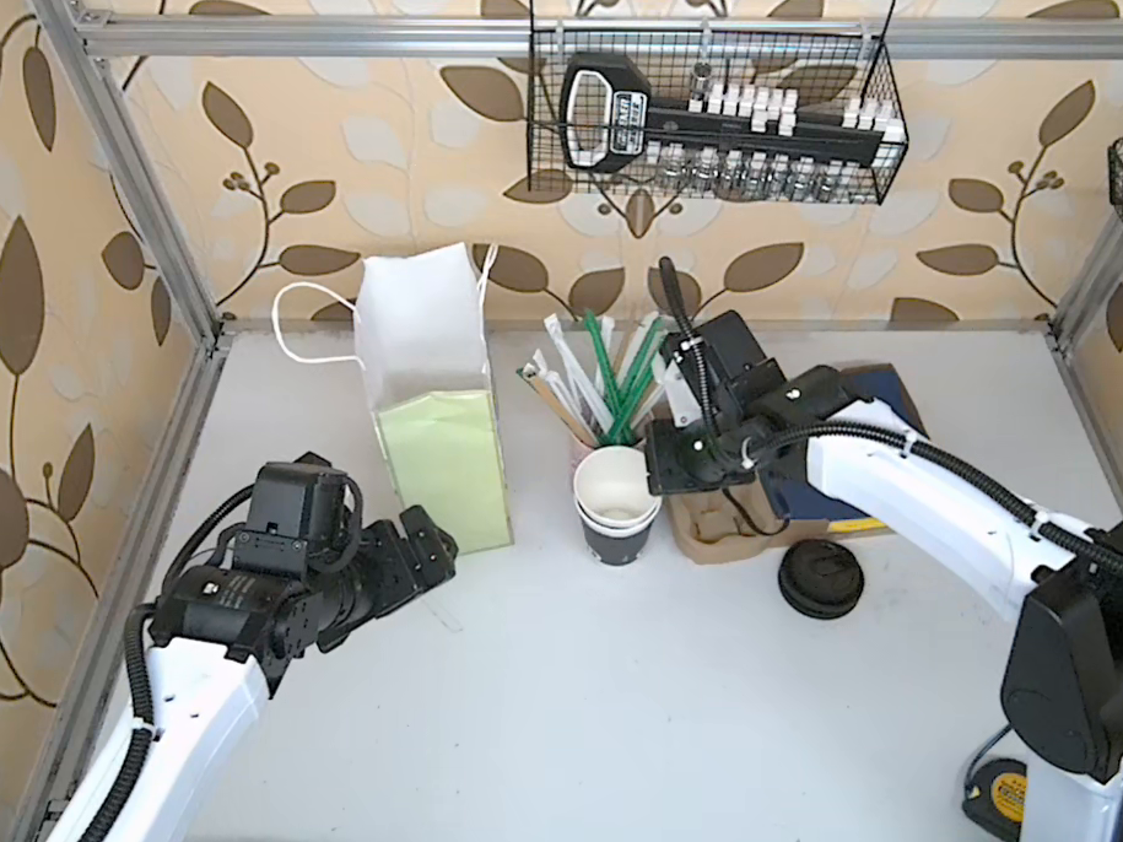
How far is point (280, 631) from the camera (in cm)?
54.6
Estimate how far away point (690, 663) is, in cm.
93.2
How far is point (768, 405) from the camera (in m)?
0.648
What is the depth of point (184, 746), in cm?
47.5
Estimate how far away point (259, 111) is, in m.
1.029
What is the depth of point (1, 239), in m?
0.854
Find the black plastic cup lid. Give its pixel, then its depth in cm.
(819, 578), 96.3 cm
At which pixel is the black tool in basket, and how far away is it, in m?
(610, 123), 0.861 m
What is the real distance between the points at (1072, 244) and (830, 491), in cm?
75.9
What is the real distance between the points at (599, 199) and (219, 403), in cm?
54.7
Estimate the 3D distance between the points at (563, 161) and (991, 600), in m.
0.585
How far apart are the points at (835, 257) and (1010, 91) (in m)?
0.275
